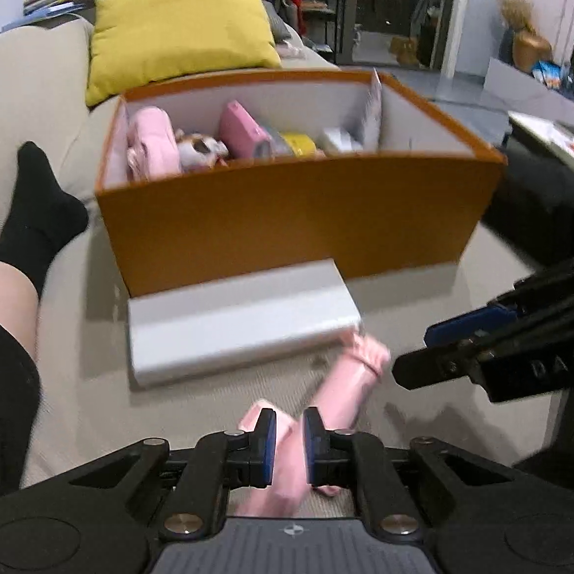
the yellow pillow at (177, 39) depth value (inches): 23.4
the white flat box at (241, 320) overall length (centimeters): 15.3
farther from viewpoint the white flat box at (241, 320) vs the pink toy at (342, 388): white flat box
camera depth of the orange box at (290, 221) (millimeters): 227
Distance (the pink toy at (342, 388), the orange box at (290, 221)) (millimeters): 108
